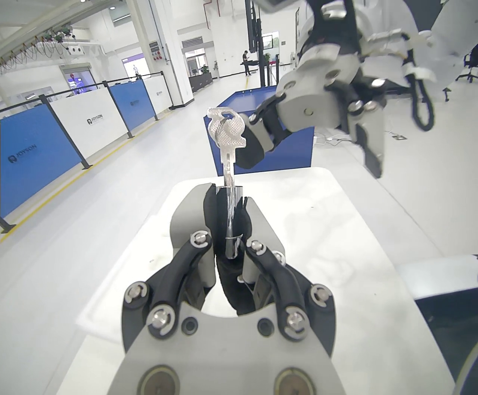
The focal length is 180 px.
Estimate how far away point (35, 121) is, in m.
2.17
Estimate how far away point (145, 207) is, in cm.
171.5
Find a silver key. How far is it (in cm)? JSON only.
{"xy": [224, 131], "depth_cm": 11.2}
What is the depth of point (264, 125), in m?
0.18
